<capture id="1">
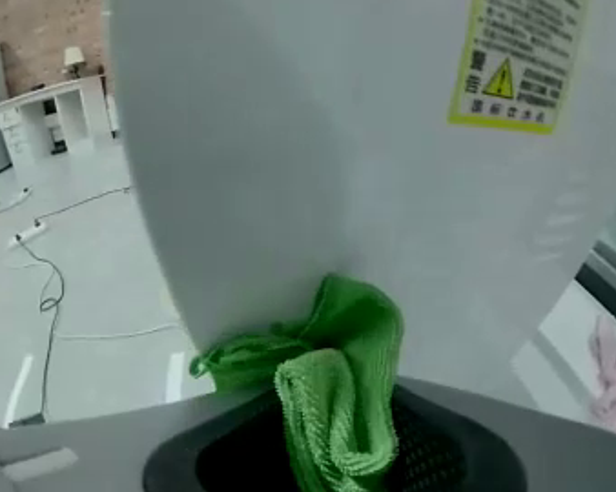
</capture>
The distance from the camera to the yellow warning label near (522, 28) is 55 mm.
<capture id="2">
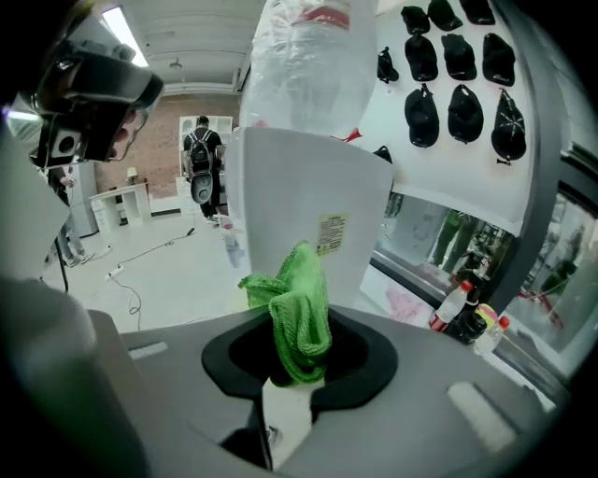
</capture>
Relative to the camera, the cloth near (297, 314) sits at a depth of 83 mm.
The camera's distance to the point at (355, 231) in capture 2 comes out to 233 mm.
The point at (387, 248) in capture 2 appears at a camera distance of 747 mm.
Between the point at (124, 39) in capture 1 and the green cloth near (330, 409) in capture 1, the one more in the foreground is the point at (124, 39) in capture 1.
